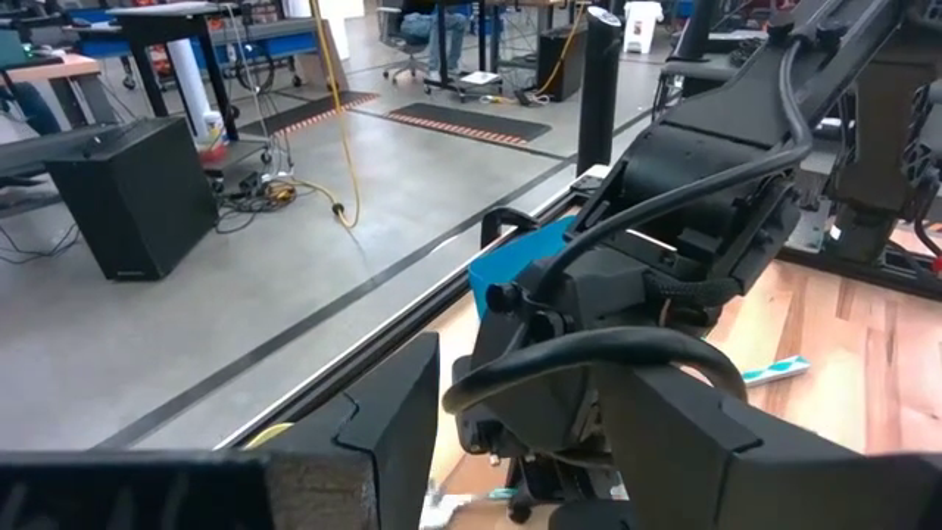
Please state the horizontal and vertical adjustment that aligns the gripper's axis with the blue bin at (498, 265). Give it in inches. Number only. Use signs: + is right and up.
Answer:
0.5, -4.7
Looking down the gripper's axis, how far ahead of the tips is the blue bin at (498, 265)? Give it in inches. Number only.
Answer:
15.5
